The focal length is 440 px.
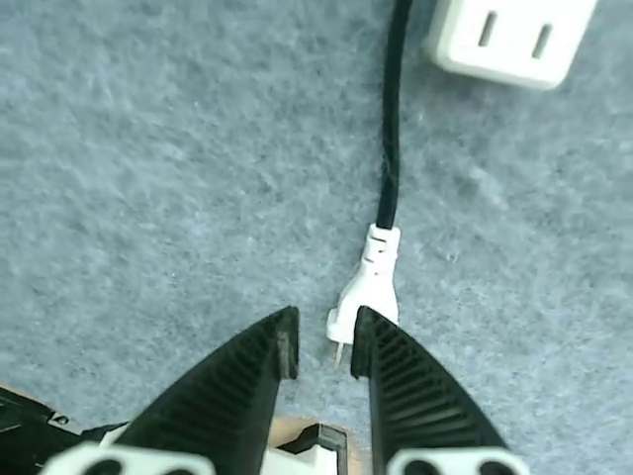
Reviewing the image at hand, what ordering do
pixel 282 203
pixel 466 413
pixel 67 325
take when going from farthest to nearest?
pixel 67 325
pixel 282 203
pixel 466 413

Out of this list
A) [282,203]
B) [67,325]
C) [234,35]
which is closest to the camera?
[234,35]

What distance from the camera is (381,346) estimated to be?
0.352ft

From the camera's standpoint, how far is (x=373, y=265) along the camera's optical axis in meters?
0.135

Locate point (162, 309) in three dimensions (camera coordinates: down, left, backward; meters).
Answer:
(0.025, 0.057, -0.155)

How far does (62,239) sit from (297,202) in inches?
3.08

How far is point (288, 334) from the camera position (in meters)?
0.114

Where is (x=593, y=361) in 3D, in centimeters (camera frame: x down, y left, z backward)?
(4.3, -9.2, -15.5)

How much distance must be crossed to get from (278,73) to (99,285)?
0.095 metres

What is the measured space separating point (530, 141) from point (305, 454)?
5.63 inches

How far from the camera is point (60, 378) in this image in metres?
0.173

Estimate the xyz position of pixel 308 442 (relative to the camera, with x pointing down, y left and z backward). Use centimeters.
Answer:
(8.3, 0.8, -18.1)

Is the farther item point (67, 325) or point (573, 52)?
point (67, 325)

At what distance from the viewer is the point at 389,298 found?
0.138m

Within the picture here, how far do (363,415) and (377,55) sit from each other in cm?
13.0

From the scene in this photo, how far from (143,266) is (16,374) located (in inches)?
3.13

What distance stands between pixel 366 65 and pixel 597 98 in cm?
6.1

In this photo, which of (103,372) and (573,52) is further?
(103,372)

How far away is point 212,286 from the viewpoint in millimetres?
150

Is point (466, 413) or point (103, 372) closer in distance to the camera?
point (466, 413)

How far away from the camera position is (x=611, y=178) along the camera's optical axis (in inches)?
4.93

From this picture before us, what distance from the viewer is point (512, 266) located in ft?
0.460

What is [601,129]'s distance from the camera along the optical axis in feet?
0.391
